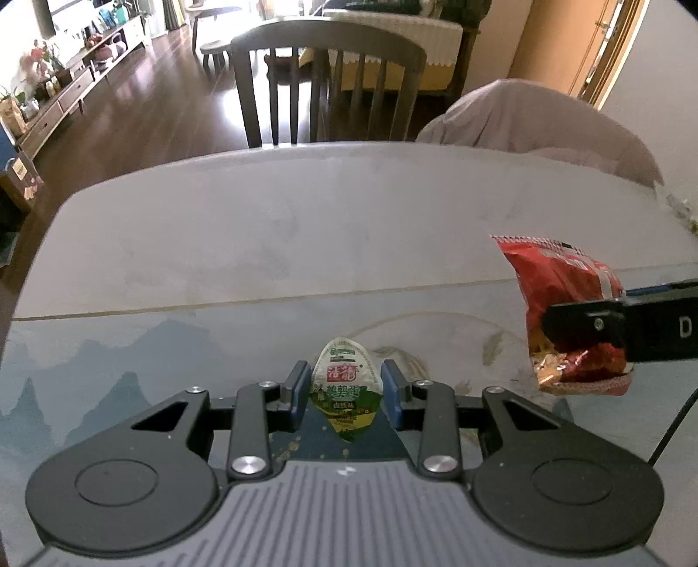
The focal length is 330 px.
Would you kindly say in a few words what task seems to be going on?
Picking up snack packets

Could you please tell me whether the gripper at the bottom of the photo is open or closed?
It is closed around a small packet.

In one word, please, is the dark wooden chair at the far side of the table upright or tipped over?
Upright

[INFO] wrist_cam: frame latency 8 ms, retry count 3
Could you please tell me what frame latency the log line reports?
The log line reports a frame latency of 8 ms.

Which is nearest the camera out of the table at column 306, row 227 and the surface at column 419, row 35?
table at column 306, row 227

